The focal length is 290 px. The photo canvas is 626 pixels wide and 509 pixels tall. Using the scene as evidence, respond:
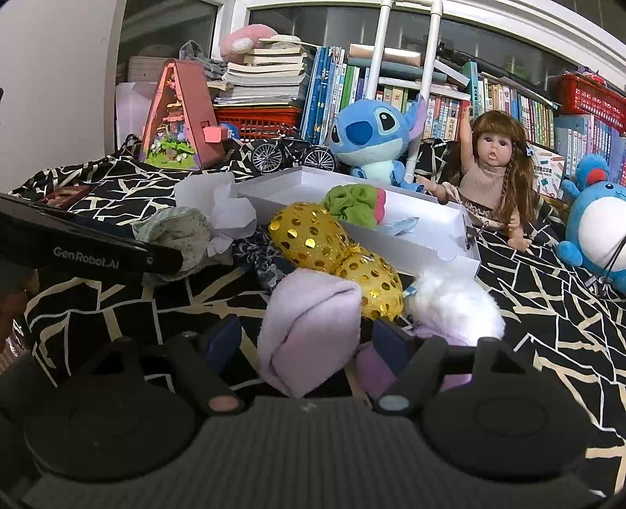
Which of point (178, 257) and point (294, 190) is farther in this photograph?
point (294, 190)

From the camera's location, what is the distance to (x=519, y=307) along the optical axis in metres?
0.243

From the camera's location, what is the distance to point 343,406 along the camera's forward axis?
55 mm

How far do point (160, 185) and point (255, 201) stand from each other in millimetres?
227

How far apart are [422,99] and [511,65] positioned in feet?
1.563

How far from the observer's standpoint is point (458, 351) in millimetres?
79

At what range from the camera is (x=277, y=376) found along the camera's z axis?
12.6 centimetres

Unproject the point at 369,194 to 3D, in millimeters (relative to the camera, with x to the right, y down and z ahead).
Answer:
(73, -68, 348)

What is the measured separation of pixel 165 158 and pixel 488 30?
92.2 cm

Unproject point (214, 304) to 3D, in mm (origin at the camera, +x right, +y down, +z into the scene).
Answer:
(-71, 41, 209)

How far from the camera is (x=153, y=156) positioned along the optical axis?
0.571 meters

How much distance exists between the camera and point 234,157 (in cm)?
63.7

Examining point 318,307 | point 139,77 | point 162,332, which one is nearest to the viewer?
point 318,307

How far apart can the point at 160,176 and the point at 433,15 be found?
0.647 metres

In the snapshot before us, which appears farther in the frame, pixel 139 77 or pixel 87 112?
pixel 139 77

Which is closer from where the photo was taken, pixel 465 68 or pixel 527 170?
pixel 527 170

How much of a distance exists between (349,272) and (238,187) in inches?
9.08

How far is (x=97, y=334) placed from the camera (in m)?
0.157

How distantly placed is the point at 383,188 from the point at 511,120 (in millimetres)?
273

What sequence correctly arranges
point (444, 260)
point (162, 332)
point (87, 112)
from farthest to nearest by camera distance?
point (87, 112) > point (444, 260) > point (162, 332)

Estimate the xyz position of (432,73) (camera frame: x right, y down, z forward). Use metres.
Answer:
(0.247, -0.353, 0.471)

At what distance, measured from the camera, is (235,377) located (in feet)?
0.503

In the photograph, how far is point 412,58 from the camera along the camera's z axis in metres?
0.507
